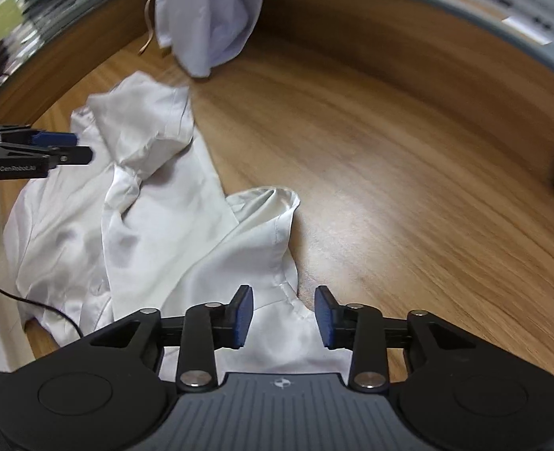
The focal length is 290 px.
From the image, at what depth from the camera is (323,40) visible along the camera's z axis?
377mm

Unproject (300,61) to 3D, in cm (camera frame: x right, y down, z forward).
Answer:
(3.2, -23.2, 38.3)

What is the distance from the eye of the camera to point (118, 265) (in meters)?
0.260

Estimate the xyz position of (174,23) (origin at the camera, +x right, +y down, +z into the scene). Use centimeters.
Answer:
(-17.1, -33.8, 40.1)

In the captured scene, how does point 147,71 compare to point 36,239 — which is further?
point 147,71

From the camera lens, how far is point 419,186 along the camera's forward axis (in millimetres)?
263

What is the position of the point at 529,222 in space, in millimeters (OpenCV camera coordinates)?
(253, -6, 225)

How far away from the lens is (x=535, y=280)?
0.200 m

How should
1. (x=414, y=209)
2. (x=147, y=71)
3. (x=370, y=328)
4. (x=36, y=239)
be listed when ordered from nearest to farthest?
1. (x=370, y=328)
2. (x=414, y=209)
3. (x=36, y=239)
4. (x=147, y=71)

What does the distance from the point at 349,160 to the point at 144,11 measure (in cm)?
59.6

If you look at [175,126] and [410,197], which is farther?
[175,126]

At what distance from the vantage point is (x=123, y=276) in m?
0.256

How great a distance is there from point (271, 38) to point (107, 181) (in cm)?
33.2

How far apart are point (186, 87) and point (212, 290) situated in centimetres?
30.8

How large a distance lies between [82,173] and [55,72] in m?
0.357

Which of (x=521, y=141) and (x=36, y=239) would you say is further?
(x=36, y=239)

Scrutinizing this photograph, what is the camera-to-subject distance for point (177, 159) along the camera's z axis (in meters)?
0.323

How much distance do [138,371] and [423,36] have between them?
37.1 centimetres

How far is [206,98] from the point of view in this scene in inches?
14.58

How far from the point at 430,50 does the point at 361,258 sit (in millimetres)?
246

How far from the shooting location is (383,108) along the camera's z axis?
1.044 feet

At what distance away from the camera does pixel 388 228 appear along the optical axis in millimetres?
249

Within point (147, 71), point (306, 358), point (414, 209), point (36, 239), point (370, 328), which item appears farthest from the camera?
point (147, 71)
